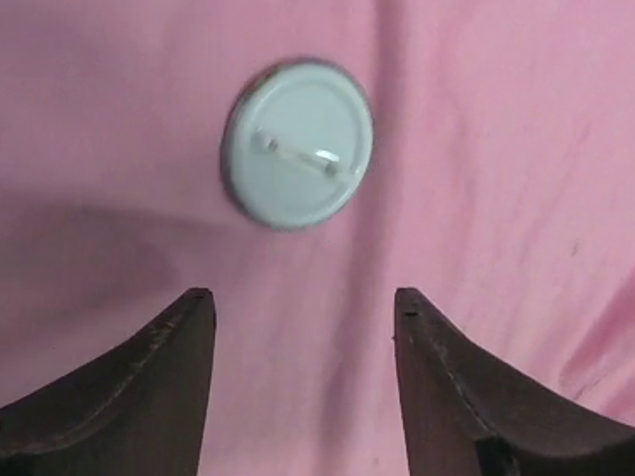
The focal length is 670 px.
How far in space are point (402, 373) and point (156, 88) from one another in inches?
3.10

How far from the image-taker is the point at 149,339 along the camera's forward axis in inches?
4.38

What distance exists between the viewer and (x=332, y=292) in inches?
7.53

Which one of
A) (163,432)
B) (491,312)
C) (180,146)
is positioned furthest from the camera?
(491,312)

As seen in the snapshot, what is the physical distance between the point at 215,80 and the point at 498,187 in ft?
0.358

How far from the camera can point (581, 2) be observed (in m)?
0.210

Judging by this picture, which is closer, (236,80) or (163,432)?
(163,432)

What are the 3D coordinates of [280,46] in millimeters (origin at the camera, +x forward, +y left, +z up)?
(154, 9, 45)

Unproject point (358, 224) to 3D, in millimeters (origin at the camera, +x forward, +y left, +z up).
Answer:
(188, -12, 4)

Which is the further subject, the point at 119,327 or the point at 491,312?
the point at 491,312

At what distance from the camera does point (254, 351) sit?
18.2 centimetres

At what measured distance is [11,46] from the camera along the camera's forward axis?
0.404 feet

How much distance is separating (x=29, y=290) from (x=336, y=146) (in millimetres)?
80

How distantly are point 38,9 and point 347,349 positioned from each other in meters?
0.127

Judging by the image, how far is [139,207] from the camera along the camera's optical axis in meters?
0.149

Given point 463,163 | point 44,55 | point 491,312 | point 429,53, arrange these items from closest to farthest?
point 44,55 → point 429,53 → point 463,163 → point 491,312

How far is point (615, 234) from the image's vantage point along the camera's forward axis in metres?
0.270

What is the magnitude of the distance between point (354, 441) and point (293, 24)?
0.135 m

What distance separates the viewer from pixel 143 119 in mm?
142

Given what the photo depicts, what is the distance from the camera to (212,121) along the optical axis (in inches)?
5.96

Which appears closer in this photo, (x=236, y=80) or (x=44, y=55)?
(x=44, y=55)

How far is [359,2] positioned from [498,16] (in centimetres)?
5.1

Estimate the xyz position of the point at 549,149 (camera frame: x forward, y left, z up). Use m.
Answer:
(0.226, -0.080, 0.030)
